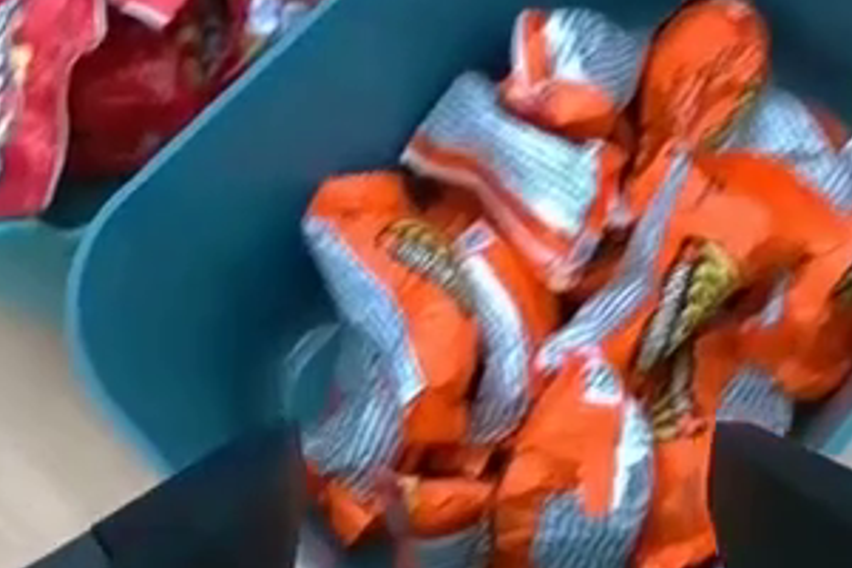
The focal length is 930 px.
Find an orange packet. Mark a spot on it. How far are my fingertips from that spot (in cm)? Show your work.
Where the fingertips would meet: pixel (513, 448), depth ~ 10.9 cm
Orange packet: pixel (575, 487), depth ~ 19.0 cm
Ahead = object depth - fingertip depth = 19.0 - 10.9 = 8.1 cm
Right of the fingertips ~ 2.1 cm
Down from the fingertips ~ 2.2 cm
Straight-line distance = sqrt(ahead**2 + right**2 + down**2) = sqrt(8.1**2 + 2.1**2 + 2.2**2) = 8.7 cm
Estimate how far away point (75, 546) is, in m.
0.071
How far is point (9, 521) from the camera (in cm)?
25.5
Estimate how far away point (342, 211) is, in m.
0.222
